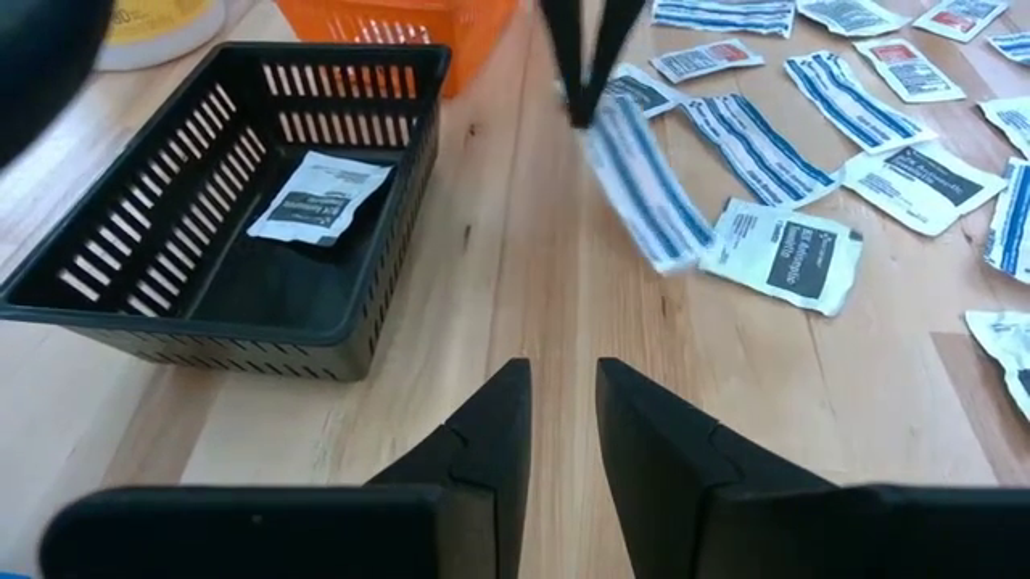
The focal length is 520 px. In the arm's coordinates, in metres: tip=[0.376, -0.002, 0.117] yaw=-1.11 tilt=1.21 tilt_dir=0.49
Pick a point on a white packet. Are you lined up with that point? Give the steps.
White packet: at (789, 256)
Where the gripper would land if lowered vertically: (570, 540)
Offset right in the picture ≈ 0.100 m
Offset up in the picture ≈ 0.104 m
Picture right, in the arm's axes = (cos(yaw), sin(yaw)) = (cos(-1.11), sin(-1.11)) = (0.445, -0.896)
Picture up, in the arm's axes = (-sin(yaw), cos(yaw)) = (0.896, 0.445)
Move = offset right · picture right + offset up · picture up = 0.100 · (0.445, -0.896) + 0.104 · (0.896, 0.445) = (0.138, -0.043) m
Target = tip + move = (0.376, -0.002) + (0.138, -0.043) = (0.514, -0.045) m
Distance to move = √(0.138² + (-0.043)²) = 0.145 m
Lined up (within 0.02 m)? 0.145 ≥ 0.02, so no
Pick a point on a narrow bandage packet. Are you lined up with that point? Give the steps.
Narrow bandage packet: at (699, 61)
Where the gripper would land if lowered vertically: (570, 540)
Offset right in the picture ≈ 0.097 m
Offset up in the picture ≈ 0.256 m
Picture right, in the arm's axes = (cos(yaw), sin(yaw)) = (cos(-1.11), sin(-1.11)) = (0.445, -0.896)
Picture up, in the arm's axes = (-sin(yaw), cos(yaw)) = (0.896, 0.445)
Move = offset right · picture right + offset up · picture up = 0.097 · (0.445, -0.896) + 0.256 · (0.896, 0.445) = (0.273, 0.027) m
Target = tip + move = (0.376, -0.002) + (0.273, 0.027) = (0.649, 0.025) m
Distance to move = √(0.273² + 0.027²) = 0.274 m
Lined up (within 0.02 m)? 0.274 ≥ 0.02, so no
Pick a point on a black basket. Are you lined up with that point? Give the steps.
Black basket: at (148, 274)
Where the gripper would land if lowered vertically: (570, 540)
Offset right in the picture ≈ -0.156 m
Offset up in the picture ≈ 0.086 m
Picture right, in the arm's axes = (cos(yaw), sin(yaw)) = (cos(-1.11), sin(-1.11)) = (0.445, -0.896)
Picture up, in the arm's axes = (-sin(yaw), cos(yaw)) = (0.896, 0.445)
Move = offset right · picture right + offset up · picture up = -0.156 · (0.445, -0.896) + 0.086 · (0.896, 0.445) = (0.008, 0.178) m
Target = tip + move = (0.376, -0.002) + (0.008, 0.178) = (0.384, 0.176) m
Distance to move = √(0.008² + 0.178²) = 0.178 m
Lined up (within 0.02 m)? 0.178 ≥ 0.02, so no
